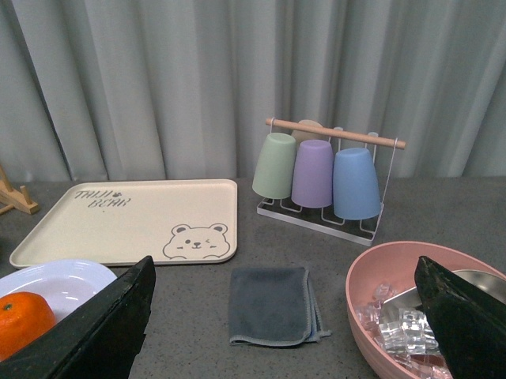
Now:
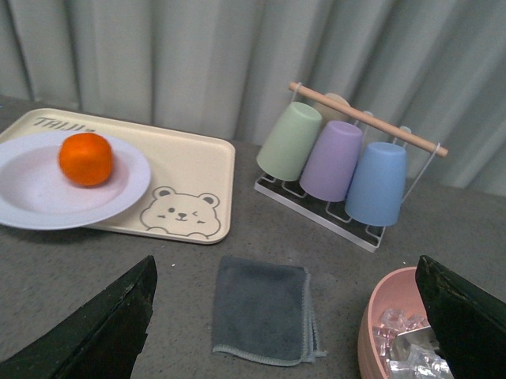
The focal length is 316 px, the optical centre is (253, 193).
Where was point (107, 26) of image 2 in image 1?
[118, 110]
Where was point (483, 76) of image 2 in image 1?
[436, 76]
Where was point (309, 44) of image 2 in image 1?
[278, 85]
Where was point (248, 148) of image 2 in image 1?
[249, 182]
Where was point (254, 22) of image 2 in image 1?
[231, 79]
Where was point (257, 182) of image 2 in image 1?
[258, 207]
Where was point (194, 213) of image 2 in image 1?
[207, 241]
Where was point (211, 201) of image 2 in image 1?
[220, 229]
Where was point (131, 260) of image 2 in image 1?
[159, 284]
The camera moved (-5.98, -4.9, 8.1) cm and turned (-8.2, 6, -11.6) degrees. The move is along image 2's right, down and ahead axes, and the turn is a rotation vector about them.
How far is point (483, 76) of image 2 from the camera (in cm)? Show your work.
In image 1: (436, 76)
Lens distortion: small
Corrected for the turn = (436, 76) rotated by (8.2, -6, 11.6) degrees = (427, 67)
Disparity in x = 427 − 483 = -56 px
Pixels from centre = 427 − 253 = 174 px
Depth = (focal length × move right − pixels from centre × move ahead) ÷ disparity = (316 × (-5.98) − 174 × 8.1) ÷ (-56) = (-1889.68 − 1409.4) ÷ (-56) = -3299.08 ÷ (-56) = 58.9 cm
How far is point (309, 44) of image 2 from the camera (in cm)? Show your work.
In image 1: (278, 85)
Lens distortion: small
Corrected for the turn = (278, 85) rotated by (8.2, -6, 11.6) degrees = (273, 37)
Disparity in x = 273 − 309 = -36 px
Pixels from centre = 273 − 253 = 20 px
Depth = (focal length × move right − pixels from centre × move ahead) ÷ disparity = (316 × (-5.98) − 20 × 8.1) ÷ (-36) = (-1889.68 − 162) ÷ (-36) = -2051.68 ÷ (-36) = 57.0 cm
